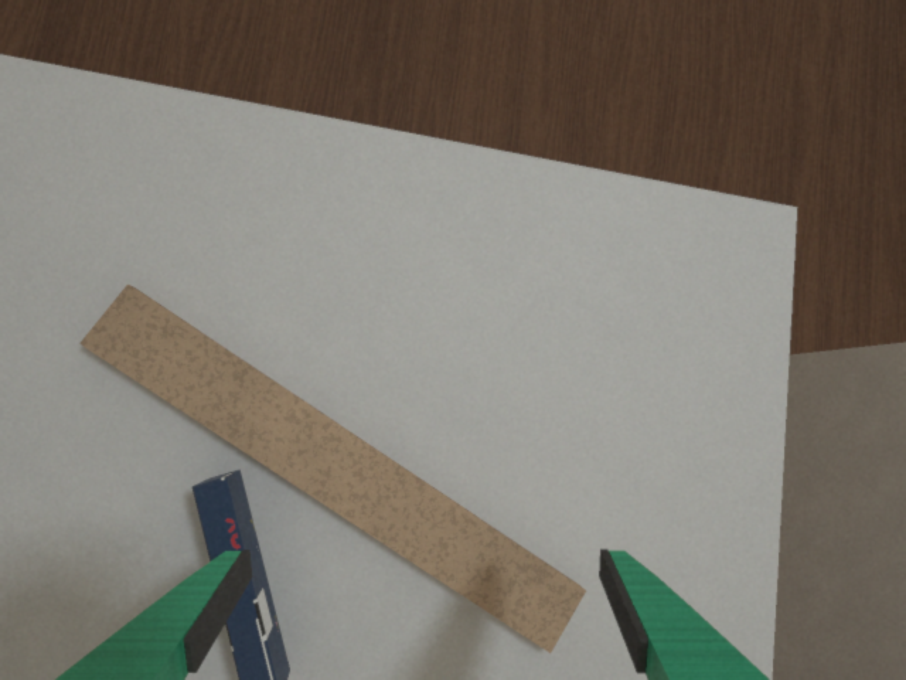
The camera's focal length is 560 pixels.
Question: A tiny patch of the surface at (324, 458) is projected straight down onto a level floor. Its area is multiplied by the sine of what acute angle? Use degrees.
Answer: 90 degrees.

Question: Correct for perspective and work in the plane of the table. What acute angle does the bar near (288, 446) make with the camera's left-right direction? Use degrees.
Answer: 34 degrees.

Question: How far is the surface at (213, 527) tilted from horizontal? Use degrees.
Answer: 1 degree.

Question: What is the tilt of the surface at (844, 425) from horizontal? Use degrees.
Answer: 90 degrees.

